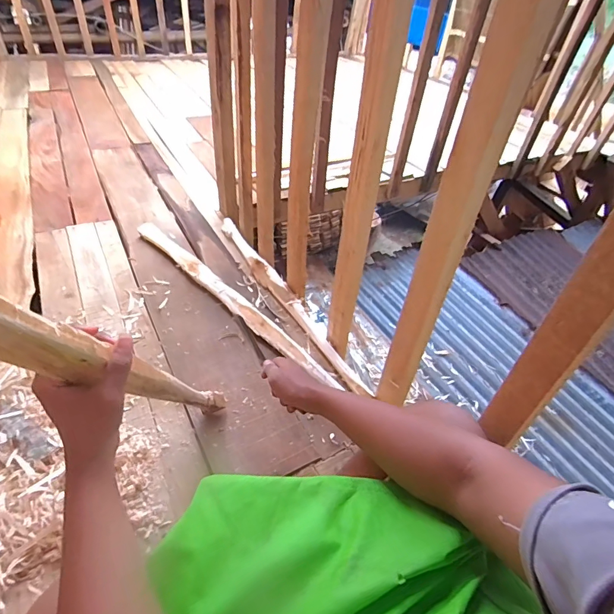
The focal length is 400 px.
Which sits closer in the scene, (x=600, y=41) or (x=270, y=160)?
(x=270, y=160)

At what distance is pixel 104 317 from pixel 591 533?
102.1 cm

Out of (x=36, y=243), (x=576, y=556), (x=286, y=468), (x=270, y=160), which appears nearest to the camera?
(x=576, y=556)

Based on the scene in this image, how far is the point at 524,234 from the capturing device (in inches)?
88.59

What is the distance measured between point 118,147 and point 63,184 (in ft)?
1.236

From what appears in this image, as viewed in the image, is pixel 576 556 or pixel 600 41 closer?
pixel 576 556

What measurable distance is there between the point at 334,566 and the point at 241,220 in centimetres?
105.7

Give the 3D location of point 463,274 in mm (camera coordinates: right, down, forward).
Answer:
(764, -157, 1973)

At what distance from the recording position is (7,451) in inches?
26.91

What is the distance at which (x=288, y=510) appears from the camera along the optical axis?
0.454 m

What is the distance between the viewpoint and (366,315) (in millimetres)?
1687

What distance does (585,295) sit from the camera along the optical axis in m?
0.415

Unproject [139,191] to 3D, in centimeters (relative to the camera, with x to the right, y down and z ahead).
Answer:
(-65.4, -44.6, 152.0)

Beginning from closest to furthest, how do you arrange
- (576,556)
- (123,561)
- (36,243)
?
1. (576,556)
2. (123,561)
3. (36,243)

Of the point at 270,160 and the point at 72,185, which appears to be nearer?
the point at 270,160

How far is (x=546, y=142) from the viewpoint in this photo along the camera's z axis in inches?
83.06

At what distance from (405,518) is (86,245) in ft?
3.916

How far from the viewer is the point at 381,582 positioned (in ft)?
1.277

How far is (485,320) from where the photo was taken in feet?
6.045

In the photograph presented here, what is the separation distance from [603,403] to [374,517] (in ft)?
5.440

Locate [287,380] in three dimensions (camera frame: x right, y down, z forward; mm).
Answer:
(-31, 112, 608)

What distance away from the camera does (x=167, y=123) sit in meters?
2.122

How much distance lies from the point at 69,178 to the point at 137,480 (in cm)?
134.9
